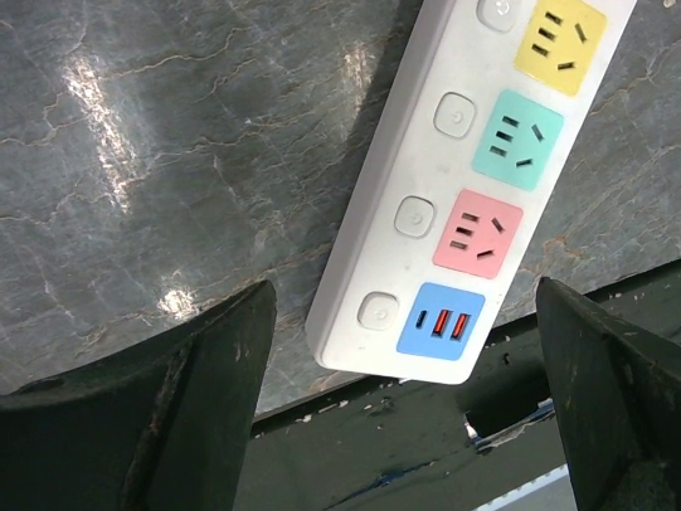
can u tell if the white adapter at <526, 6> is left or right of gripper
Right.
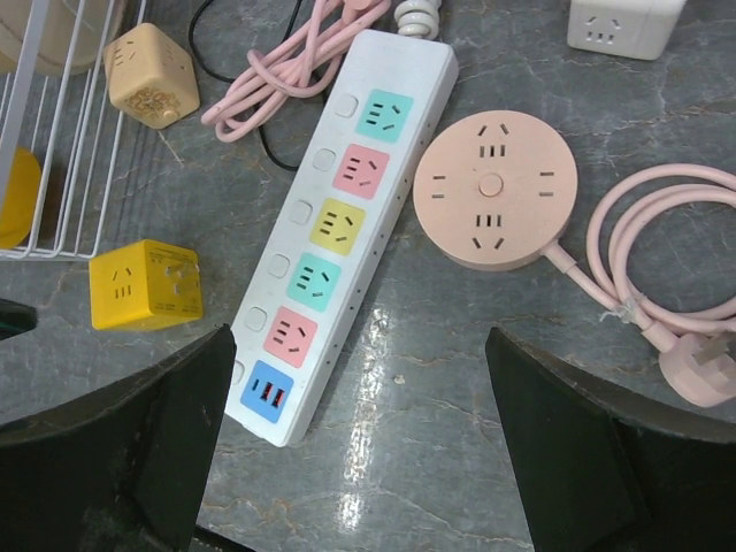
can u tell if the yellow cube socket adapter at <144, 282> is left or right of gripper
Left.
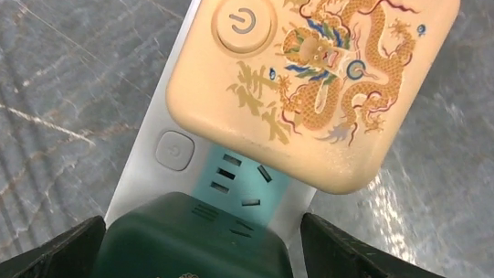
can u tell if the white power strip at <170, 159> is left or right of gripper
Left.
